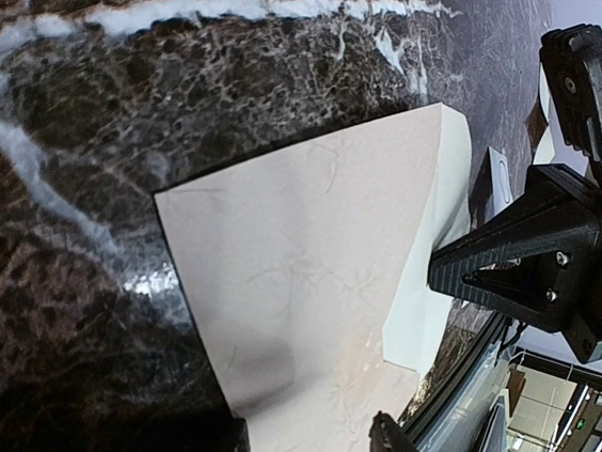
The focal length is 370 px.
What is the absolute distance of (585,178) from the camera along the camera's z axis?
155 millimetres

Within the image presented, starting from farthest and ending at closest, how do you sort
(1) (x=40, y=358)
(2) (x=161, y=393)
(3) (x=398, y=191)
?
(3) (x=398, y=191) → (2) (x=161, y=393) → (1) (x=40, y=358)

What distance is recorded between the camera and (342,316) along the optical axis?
114 millimetres

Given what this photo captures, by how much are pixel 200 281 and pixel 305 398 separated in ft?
0.201

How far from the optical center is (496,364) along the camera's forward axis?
0.481 metres

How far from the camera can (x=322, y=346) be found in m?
0.110

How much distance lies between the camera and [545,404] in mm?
4361

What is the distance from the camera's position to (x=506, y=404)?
0.716m

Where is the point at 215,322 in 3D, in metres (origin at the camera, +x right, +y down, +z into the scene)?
(-0.019, 0.021, 0.078)

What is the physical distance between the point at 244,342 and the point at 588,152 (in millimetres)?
152

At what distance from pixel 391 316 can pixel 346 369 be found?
0.030 meters

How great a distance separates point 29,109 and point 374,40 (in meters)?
0.096

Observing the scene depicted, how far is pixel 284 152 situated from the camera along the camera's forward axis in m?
0.085

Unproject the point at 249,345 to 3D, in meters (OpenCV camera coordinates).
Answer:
(-0.013, 0.030, 0.087)

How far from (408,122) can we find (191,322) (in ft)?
0.324

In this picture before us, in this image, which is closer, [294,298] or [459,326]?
[294,298]

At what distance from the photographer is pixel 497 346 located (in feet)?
1.369

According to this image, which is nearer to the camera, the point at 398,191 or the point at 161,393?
the point at 161,393

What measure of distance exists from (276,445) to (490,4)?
0.269 m

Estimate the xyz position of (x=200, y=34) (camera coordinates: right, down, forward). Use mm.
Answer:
(-19, -37, 62)

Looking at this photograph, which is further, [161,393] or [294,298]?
[294,298]

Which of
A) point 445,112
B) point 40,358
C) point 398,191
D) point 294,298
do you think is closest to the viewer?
point 40,358

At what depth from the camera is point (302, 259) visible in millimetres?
96
